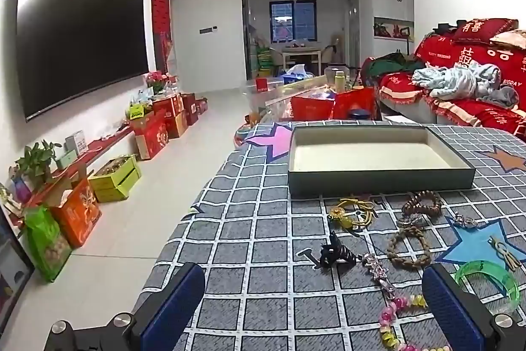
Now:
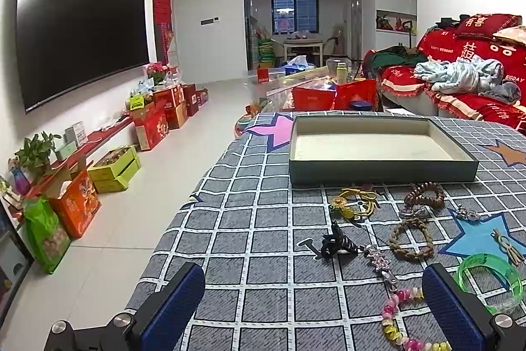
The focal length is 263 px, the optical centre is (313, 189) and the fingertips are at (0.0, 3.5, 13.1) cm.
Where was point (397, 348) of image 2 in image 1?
out of view
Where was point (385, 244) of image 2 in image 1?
[383, 253]
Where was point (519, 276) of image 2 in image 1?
[516, 281]
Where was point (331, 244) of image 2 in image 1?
[330, 254]
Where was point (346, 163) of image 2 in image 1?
[344, 173]
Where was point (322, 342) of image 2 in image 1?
[321, 349]
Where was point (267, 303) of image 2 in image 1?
[267, 312]
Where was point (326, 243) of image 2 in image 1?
[325, 252]
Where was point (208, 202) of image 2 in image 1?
[209, 213]
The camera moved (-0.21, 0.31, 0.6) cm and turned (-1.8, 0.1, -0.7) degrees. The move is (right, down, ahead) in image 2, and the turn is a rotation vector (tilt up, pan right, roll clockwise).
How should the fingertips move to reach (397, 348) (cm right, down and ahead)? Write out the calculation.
In image 1: out of view, so can't triangulate
Estimated depth ≈ 16.2 cm
Right of the camera ≈ 6.2 cm
Down from the camera ≈ 11.8 cm
Offset = (right, down, depth) − fingertips = (6.2, 11.8, 16.2) − (0.0, 3.5, 13.1) = (6.2, 8.3, 3.1) cm
Between the fingers? no
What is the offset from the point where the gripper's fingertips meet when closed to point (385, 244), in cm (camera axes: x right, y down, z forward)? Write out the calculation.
In image 1: (383, 253)
Lens distortion: small
Without the rotation = (383, 253) rotated by (1.8, -0.1, 0.7) degrees = (381, 245)
Disparity in x = 381 − 385 = -4 px, too small to triangulate
Estimated depth ≈ 25.8 cm
Right of the camera ≈ 7.4 cm
Down from the camera ≈ 5.6 cm
Offset = (right, down, depth) − fingertips = (7.4, 5.6, 25.8) − (0.0, 3.5, 13.1) = (7.4, 2.1, 12.7) cm
Between the fingers? no
